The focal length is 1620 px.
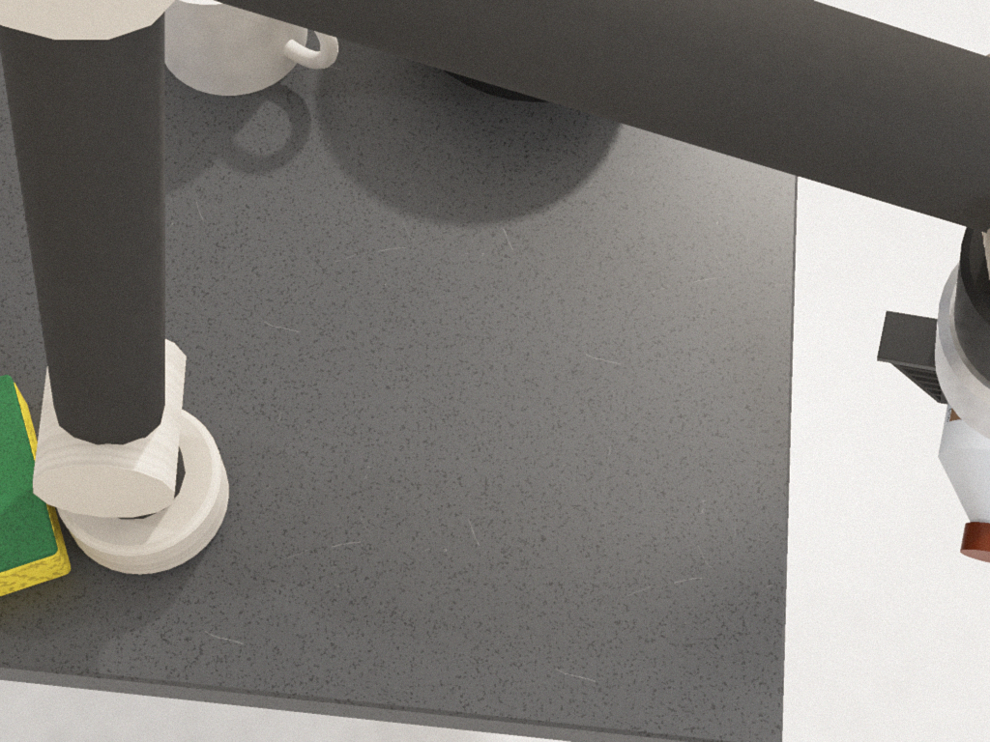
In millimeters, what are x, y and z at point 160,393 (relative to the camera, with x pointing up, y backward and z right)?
(-10, -708, -146)

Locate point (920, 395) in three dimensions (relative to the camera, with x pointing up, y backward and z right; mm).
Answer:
(-27, -1775, 467)

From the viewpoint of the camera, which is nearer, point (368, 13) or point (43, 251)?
point (368, 13)

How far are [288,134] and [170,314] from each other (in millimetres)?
133

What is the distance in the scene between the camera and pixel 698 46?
0.44 meters

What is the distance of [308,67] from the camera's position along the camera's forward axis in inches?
37.03

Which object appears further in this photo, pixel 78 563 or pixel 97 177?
pixel 78 563

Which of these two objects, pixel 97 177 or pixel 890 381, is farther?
pixel 890 381

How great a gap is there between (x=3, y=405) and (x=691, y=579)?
0.36 meters

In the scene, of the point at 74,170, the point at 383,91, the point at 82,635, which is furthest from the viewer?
the point at 383,91

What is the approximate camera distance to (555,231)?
917 mm

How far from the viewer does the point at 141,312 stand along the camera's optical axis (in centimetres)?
62.1

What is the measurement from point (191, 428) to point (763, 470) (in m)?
0.30

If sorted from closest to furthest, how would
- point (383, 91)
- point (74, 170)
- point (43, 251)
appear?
point (74, 170) < point (43, 251) < point (383, 91)

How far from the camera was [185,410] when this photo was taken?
86.5 centimetres

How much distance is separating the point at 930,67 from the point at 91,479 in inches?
16.91

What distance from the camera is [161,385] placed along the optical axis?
70.8 cm

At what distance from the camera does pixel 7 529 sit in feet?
2.61

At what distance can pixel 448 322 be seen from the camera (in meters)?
0.89

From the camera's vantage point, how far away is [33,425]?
86.0 centimetres

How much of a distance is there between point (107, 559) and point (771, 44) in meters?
0.49

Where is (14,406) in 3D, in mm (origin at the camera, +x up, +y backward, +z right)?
(-18, -826, -245)

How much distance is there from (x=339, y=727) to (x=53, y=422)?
93.9cm
